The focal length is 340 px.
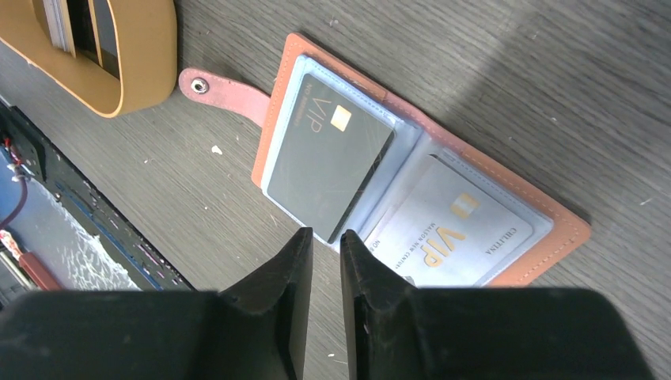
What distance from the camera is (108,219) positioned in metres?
0.42

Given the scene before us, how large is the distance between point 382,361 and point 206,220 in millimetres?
266

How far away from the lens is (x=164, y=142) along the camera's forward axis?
27.8 centimetres

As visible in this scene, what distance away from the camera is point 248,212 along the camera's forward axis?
0.839ft

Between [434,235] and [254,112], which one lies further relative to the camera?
[254,112]

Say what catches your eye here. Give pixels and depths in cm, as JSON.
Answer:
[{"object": "pale card", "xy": [455, 233], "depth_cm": 15.8}, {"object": "holder", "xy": [554, 229], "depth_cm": 13.8}, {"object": "black card", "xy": [328, 166], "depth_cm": 18.2}]

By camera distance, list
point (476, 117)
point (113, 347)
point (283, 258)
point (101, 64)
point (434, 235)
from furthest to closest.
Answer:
point (101, 64)
point (434, 235)
point (476, 117)
point (283, 258)
point (113, 347)

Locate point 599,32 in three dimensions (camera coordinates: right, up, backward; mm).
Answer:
(87, 52, -110)

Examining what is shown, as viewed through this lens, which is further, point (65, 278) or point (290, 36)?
point (65, 278)

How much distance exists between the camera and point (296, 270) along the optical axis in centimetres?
9.6

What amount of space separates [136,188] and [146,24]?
0.658 ft

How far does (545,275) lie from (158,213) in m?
0.33

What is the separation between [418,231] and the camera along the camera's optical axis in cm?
16.9

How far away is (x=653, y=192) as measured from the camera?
0.393ft

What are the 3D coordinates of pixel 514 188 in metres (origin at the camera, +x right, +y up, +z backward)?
(0.076, 0.002, -0.141)

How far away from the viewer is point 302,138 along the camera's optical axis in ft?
0.60

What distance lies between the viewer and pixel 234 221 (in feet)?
0.89

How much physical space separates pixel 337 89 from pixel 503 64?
7.0cm
